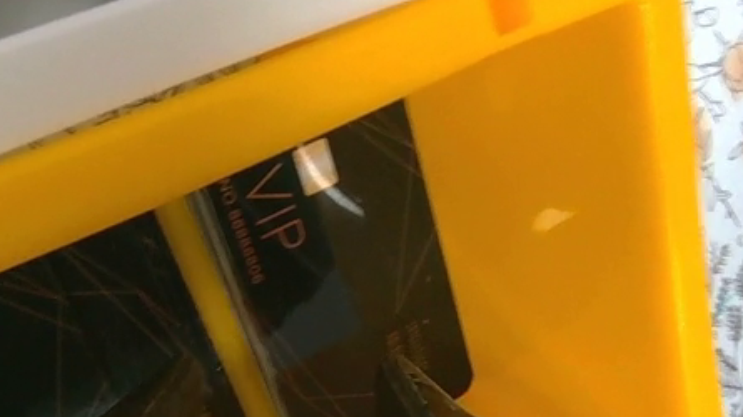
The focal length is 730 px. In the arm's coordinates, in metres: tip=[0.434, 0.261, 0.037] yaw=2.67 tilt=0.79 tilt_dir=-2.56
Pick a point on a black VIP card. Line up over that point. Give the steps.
Black VIP card: pixel (326, 229)
Spot straight below the gripper: (247, 342)
Offset right in the image ≈ 0.020 m
Offset up in the image ≈ 0.025 m
Image right, in the arm's axes = (cos(yaw), sin(yaw)) = (cos(2.67), sin(2.67)) = (-0.891, 0.454)
Image up, in the arm's axes = (-sin(yaw), cos(yaw)) = (-0.454, -0.891)
Move = offset right × image right + offset up × image up = 0.020 × (-0.891, 0.454) + 0.025 × (-0.454, -0.891) = (-0.029, -0.013) m
Goal = tip + move = (0.434, 0.261) + (-0.029, -0.013) = (0.405, 0.248) m
Distance to move = √((-0.029)² + (-0.013)²) = 0.032 m
Already lined up (within 0.02 m)? 0.032 ≥ 0.02, so no
